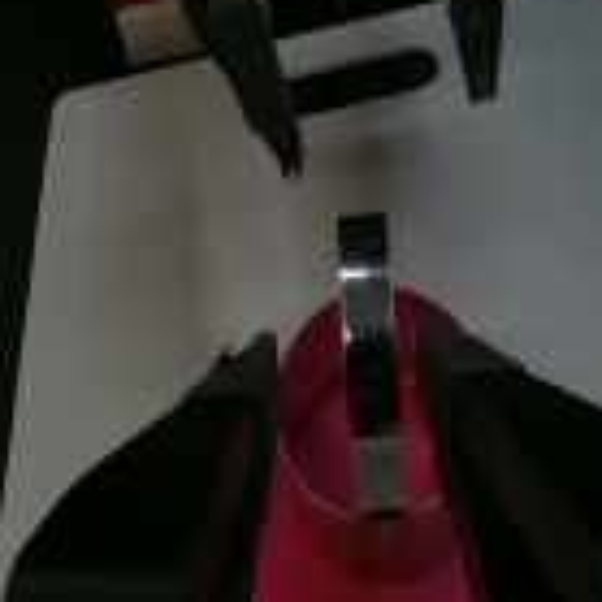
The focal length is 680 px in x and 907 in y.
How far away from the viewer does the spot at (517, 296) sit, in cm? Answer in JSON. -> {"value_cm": 23.3}
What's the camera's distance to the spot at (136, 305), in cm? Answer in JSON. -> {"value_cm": 25.1}
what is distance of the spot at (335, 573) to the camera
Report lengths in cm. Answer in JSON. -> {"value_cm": 19.7}
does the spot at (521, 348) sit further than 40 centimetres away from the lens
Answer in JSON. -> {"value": false}
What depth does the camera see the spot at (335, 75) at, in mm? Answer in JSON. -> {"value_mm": 293}
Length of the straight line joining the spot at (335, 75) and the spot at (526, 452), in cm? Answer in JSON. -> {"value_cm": 22.3}
